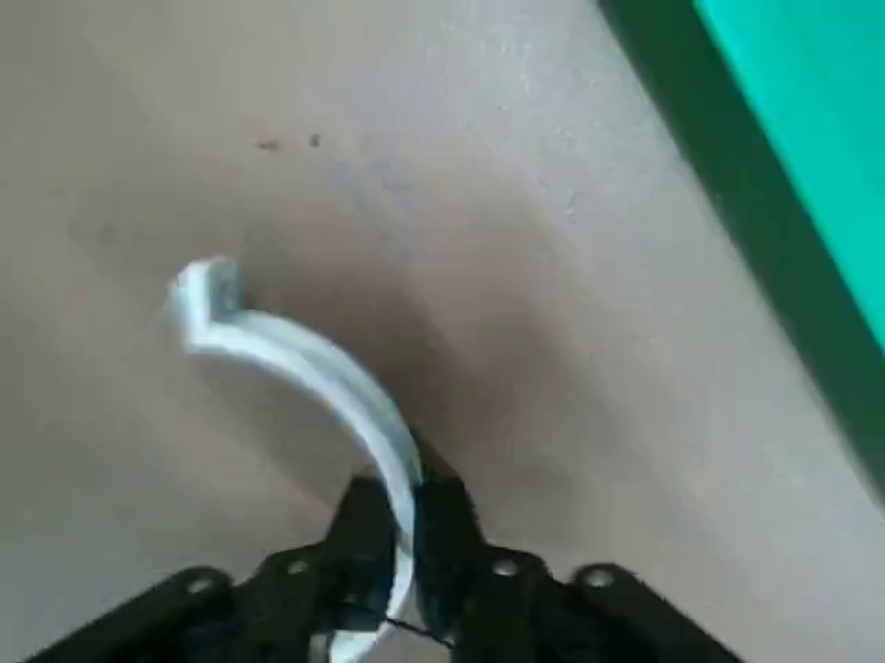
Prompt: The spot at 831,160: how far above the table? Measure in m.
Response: It's 0.026 meters up.

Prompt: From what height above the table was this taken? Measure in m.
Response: It's 0.151 meters up.

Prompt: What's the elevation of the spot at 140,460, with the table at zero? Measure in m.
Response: It's 0.000 meters up.

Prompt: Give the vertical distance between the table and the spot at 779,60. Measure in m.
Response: It's 0.025 meters up.

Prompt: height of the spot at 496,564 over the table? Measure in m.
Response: Its height is 0.060 meters.

